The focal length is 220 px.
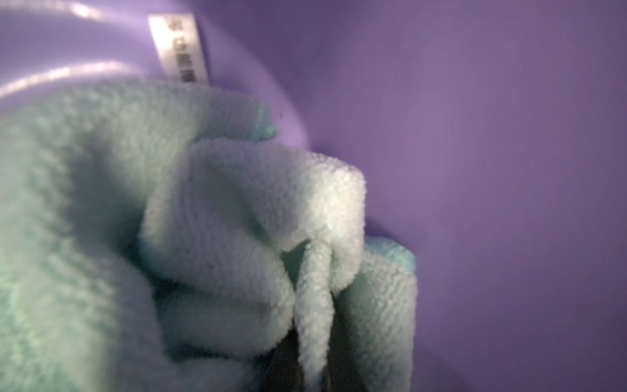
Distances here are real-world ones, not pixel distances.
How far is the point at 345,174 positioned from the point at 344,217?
0.044 ft

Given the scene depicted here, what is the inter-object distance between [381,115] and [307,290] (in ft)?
0.188

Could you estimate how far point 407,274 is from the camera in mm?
76

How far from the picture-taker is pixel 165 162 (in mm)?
64

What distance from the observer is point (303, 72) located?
0.078 meters

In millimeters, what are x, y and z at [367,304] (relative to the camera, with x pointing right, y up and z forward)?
(21, -38, 79)

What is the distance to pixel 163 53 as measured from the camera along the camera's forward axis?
77 mm

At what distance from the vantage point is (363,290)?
3.16 inches

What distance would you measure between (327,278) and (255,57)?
0.270ft

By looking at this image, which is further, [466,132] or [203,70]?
[203,70]

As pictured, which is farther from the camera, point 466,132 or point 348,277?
point 348,277

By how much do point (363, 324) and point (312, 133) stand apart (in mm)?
68

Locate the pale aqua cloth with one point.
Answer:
(237, 220)

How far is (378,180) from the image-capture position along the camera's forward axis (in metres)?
0.077

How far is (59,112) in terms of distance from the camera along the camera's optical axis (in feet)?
0.170

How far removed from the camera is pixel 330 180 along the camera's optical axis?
0.234ft

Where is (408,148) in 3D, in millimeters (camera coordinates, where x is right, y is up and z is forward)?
(30, 12, 67)
